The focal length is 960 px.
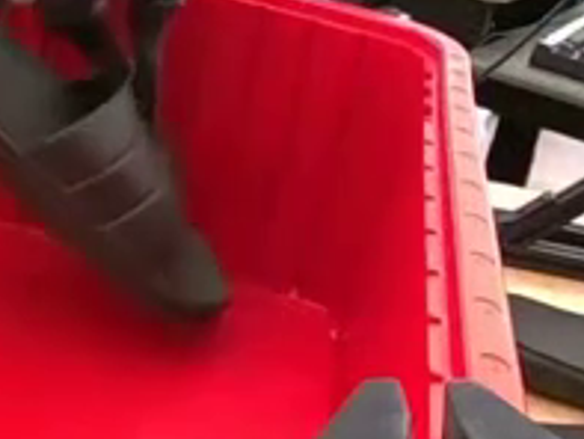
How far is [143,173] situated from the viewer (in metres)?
0.46

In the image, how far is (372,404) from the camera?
97 millimetres

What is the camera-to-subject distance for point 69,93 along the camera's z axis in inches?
18.10

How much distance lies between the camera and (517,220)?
80.1 centimetres

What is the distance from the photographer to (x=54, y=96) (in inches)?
17.82

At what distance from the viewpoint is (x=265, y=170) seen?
1.698 feet

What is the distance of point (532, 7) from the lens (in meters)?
1.25

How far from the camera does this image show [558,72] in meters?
1.13

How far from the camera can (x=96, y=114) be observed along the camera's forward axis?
446 millimetres
